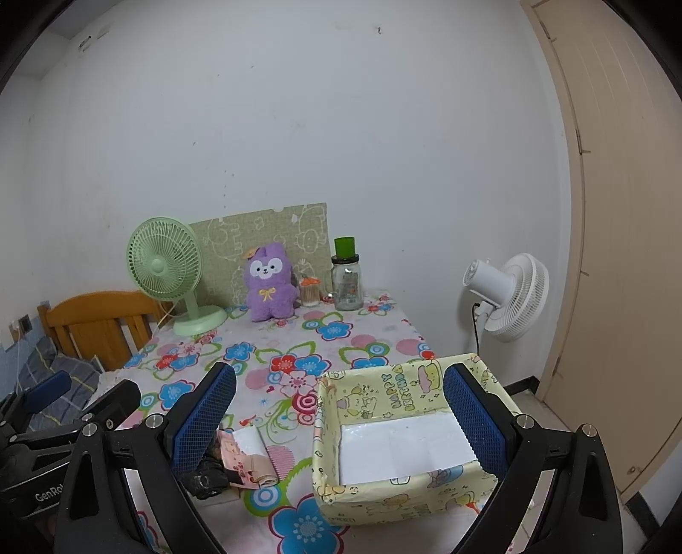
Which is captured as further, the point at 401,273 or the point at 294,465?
the point at 401,273

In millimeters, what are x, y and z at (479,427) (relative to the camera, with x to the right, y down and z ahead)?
(50, 48, 74)

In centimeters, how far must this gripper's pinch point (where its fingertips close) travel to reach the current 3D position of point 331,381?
17.1

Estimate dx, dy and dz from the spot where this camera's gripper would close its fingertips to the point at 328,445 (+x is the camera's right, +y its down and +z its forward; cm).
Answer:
(-1.1, 10.9, 9.0)

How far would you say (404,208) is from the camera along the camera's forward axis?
755 mm

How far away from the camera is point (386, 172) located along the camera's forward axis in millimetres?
714

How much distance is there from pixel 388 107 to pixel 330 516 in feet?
2.958

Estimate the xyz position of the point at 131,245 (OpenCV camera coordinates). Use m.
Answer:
(-0.512, -0.114, 0.490)

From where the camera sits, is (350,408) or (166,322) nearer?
(350,408)

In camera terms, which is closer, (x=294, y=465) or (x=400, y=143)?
(x=294, y=465)

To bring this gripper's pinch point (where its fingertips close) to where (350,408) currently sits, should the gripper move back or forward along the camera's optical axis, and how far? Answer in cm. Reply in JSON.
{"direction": "forward", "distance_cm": 17.1}

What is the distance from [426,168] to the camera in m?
0.717

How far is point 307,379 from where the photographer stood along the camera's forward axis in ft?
1.426

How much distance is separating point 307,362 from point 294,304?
0.307 m

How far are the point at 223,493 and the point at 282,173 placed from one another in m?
0.747

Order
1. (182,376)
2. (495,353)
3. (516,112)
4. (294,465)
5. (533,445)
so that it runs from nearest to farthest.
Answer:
(533,445) → (294,465) → (182,376) → (516,112) → (495,353)

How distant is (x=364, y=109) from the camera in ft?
2.097

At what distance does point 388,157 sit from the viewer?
2.293 ft

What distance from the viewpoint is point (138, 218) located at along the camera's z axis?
2.178 ft

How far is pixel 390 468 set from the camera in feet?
0.792

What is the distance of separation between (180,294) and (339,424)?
50.8 cm

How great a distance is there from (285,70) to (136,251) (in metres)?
0.663

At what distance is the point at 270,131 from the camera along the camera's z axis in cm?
64.1

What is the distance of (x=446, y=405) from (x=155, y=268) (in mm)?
642

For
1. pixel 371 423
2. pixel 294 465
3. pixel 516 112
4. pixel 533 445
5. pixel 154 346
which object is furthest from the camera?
pixel 516 112

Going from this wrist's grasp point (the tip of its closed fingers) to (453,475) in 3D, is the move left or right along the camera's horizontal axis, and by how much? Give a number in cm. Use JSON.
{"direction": "right", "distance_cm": 8.4}

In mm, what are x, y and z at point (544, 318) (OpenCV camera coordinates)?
(960, 126, 947)
